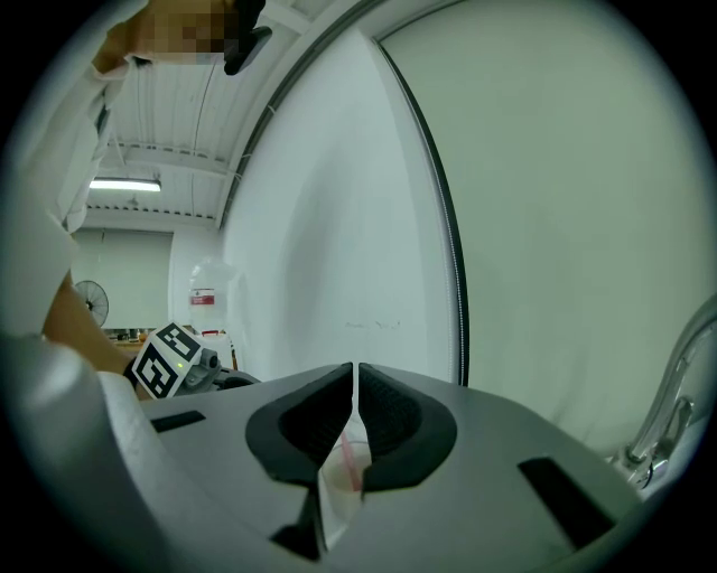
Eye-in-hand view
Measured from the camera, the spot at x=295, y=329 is 44.6 centimetres away.
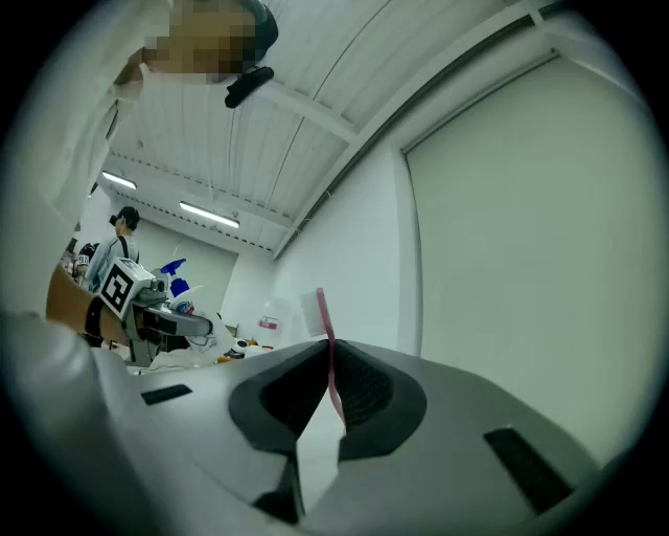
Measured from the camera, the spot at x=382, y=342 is 58.6 centimetres away.
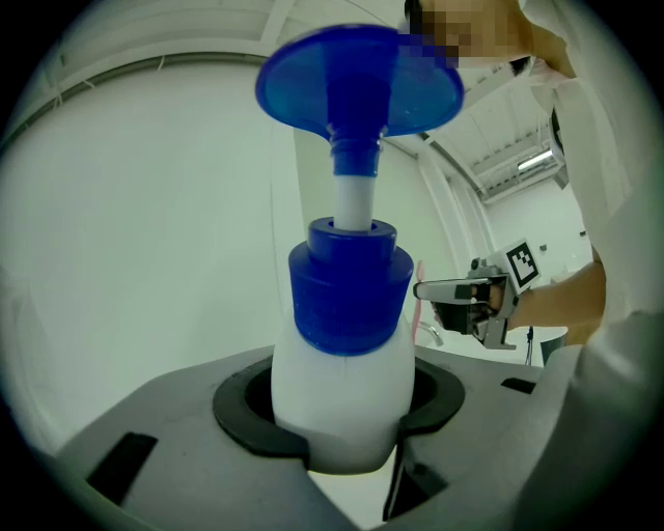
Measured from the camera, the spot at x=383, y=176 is 106.3 centimetres away.
